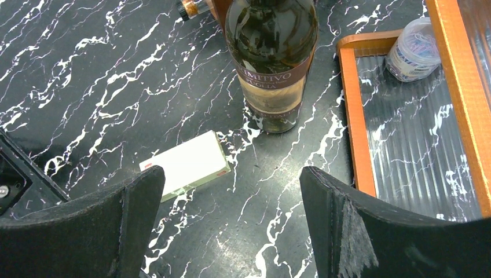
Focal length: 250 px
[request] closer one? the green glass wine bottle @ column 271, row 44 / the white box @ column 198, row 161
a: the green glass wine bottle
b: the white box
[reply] a
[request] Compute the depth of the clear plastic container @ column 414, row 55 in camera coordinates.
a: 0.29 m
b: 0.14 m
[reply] a
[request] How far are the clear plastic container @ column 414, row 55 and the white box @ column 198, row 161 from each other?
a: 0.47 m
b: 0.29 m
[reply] b
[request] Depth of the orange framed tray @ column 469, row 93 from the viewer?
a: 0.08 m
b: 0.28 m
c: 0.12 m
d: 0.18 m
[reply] d
